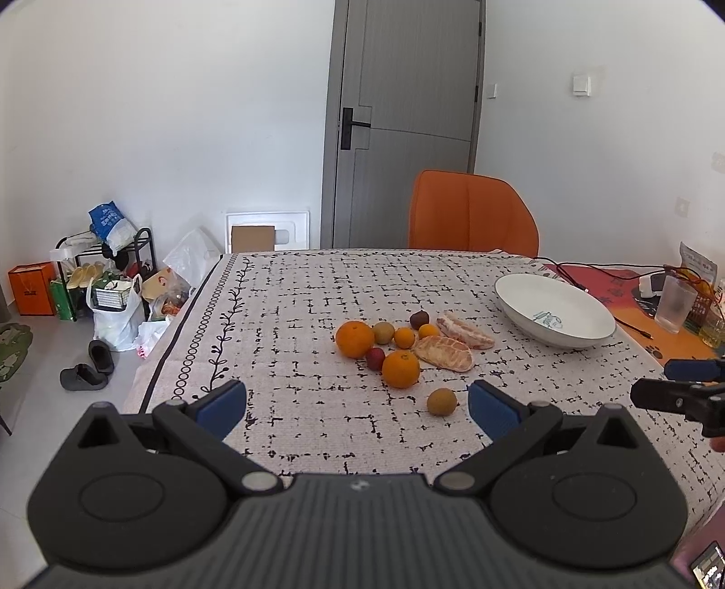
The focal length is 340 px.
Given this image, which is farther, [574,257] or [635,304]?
[574,257]

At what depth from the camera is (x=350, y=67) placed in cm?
146.3

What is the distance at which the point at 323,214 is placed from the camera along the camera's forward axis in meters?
1.819

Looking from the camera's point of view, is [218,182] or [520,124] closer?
[520,124]

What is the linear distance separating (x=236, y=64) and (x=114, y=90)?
2.452ft

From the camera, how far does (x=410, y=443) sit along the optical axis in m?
0.264

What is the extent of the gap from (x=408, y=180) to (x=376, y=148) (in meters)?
0.260

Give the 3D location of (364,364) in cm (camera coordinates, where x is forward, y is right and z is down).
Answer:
(36.0, 0.5, 6.7)

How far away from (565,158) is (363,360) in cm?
128.8

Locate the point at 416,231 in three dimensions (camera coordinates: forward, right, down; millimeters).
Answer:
(871, 149, -187)

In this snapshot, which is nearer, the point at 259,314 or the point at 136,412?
the point at 136,412

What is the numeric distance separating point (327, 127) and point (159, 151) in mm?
939

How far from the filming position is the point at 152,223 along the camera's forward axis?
5.392 ft

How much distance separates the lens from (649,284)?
0.594 meters

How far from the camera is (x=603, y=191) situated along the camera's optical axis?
3.055ft

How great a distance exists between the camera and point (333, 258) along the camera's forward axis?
24.99 inches

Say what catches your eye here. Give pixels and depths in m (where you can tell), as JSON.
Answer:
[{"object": "orange box", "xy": [32, 290]}, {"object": "orange chair", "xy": [471, 213], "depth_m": 0.999}, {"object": "grey door", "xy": [408, 118], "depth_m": 1.647}, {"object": "pale tiled floor", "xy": [41, 376]}, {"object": "black shoe rack", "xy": [109, 267], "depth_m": 1.524}]

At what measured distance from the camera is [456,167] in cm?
182.1
